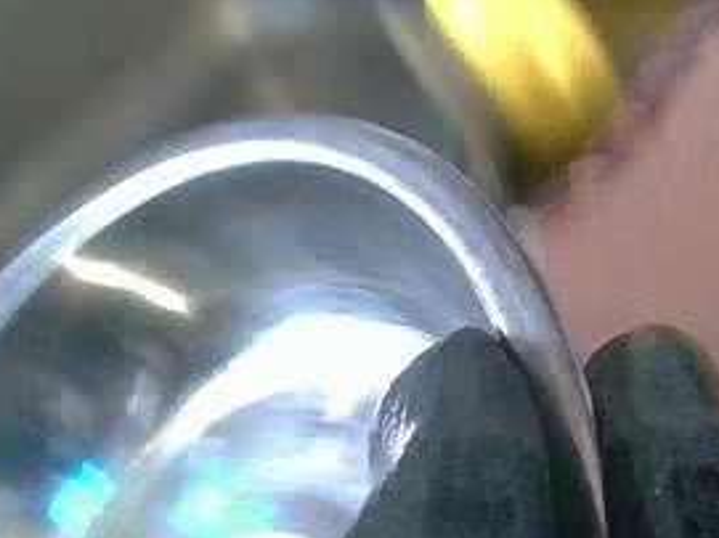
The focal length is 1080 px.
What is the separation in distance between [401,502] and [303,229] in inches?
3.21

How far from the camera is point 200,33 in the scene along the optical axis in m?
0.618

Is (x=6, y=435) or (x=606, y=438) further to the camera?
(x=6, y=435)

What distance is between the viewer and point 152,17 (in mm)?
604

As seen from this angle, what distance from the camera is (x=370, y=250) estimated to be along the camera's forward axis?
0.461 feet

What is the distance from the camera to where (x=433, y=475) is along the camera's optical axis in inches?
2.81

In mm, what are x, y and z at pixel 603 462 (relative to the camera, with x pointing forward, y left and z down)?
(78, -18, 14)

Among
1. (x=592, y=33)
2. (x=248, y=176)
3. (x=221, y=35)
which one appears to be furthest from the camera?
(x=221, y=35)

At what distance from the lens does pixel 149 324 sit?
172 millimetres

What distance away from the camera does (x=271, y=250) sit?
0.156 metres

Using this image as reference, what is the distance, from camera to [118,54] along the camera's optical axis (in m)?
0.595

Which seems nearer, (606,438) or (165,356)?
(606,438)

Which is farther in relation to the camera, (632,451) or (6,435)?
(6,435)

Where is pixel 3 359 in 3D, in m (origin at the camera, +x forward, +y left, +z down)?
(0.173, 0.054, 0.014)

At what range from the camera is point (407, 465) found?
0.076 metres

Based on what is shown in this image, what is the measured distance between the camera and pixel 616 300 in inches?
7.78

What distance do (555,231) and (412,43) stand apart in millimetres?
250

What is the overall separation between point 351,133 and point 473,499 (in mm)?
69

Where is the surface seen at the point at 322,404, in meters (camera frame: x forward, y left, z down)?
(0.161, 0.005, 0.020)

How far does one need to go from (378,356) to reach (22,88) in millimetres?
449

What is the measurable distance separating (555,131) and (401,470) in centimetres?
38.1

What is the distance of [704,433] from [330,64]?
543mm

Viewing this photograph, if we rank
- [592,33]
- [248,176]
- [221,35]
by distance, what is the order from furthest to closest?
[221,35], [592,33], [248,176]
